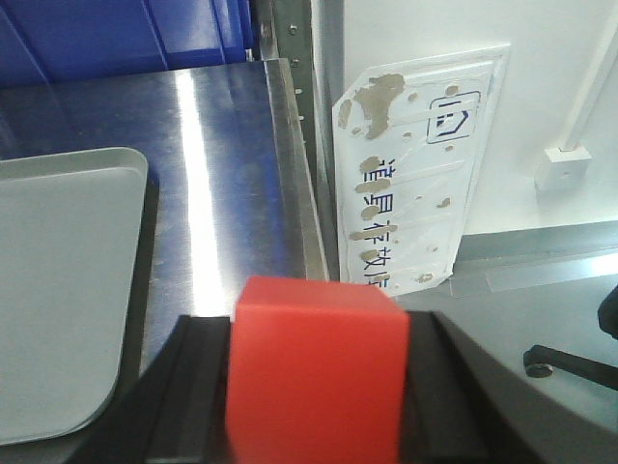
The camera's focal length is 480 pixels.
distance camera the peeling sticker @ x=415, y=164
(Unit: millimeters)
approximately 935 mm

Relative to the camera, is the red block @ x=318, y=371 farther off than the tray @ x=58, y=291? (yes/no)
no

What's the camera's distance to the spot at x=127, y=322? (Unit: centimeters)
approximately 30.7 cm

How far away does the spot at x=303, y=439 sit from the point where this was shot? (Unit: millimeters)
approximately 89 mm

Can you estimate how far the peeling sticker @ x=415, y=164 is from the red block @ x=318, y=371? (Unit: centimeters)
approximately 88.0 cm

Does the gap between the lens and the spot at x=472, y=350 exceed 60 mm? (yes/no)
yes

